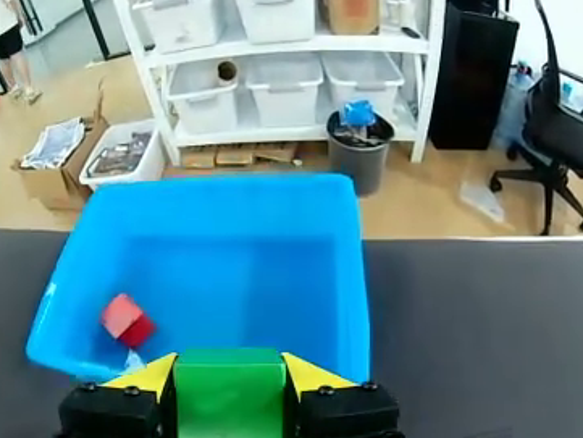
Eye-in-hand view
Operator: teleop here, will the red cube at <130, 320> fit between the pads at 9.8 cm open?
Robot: Yes.
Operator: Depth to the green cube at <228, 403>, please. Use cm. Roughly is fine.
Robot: About 9 cm.
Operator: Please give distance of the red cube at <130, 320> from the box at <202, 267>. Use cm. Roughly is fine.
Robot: About 8 cm.
